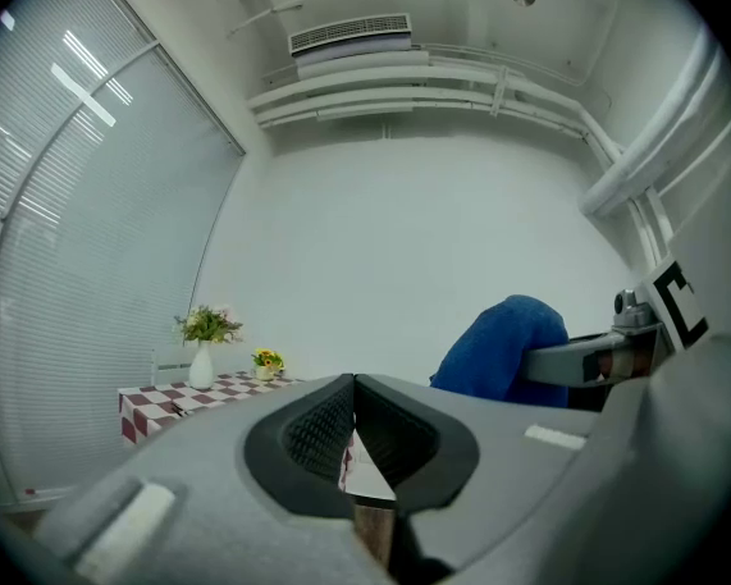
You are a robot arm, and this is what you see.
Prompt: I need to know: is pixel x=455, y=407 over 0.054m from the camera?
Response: Yep

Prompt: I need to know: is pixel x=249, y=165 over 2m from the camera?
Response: Nope

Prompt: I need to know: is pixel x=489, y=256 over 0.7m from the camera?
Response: Yep

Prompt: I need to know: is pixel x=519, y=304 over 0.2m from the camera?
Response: Nope

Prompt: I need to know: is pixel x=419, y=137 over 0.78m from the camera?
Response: Yep

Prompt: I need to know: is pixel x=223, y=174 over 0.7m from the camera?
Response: Yep

